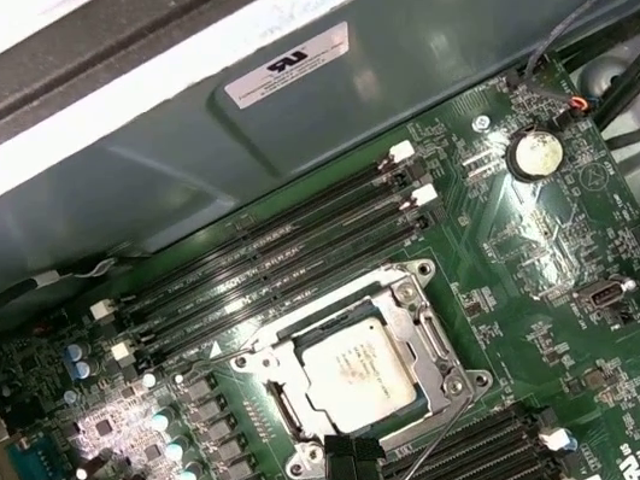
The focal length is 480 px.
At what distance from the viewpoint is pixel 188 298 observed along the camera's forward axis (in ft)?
0.73

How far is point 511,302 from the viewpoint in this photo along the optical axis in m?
0.21

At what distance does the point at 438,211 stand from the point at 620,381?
4.44 inches

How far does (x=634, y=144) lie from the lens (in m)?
0.23

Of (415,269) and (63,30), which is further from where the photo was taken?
(415,269)

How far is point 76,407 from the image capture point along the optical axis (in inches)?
8.86

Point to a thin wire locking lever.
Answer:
(442, 434)

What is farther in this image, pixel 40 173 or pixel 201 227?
pixel 201 227

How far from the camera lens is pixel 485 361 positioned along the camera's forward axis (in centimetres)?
21.3

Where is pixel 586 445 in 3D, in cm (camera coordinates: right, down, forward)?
(11.9, 9.2, 20.9)

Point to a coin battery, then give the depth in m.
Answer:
[533,152], 0.208 m

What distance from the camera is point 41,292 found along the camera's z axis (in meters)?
0.20

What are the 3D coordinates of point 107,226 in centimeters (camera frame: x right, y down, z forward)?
(-7.4, -0.5, 16.4)

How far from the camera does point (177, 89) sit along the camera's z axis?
0.07m

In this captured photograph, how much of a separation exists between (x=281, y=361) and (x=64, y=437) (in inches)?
4.48

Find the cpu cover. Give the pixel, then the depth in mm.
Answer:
(407,320), 209 mm

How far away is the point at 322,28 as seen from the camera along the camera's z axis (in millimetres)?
100

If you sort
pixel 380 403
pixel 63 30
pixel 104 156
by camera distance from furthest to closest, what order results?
pixel 380 403 → pixel 104 156 → pixel 63 30

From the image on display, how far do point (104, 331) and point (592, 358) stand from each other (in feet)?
0.71

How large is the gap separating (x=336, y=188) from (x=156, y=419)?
133 millimetres
